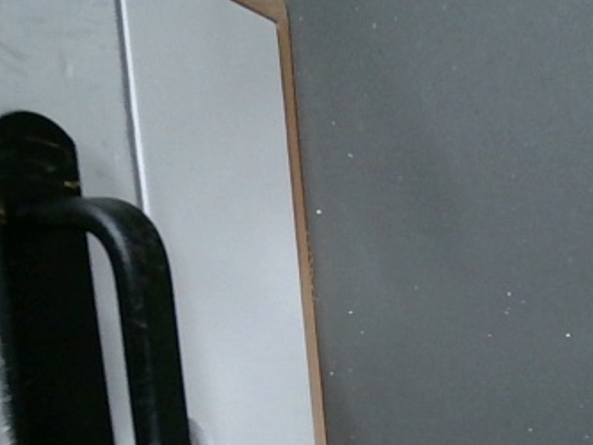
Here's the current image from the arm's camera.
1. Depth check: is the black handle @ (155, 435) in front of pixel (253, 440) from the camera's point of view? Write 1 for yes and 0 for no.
1
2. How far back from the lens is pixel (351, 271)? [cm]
Looks like 30.5 cm.
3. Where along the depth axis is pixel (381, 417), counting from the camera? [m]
That's 0.302 m.
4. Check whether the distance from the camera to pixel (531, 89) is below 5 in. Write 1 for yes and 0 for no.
0
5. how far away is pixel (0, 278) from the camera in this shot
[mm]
159 mm.
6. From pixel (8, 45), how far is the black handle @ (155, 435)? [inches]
Around 3.8 in.
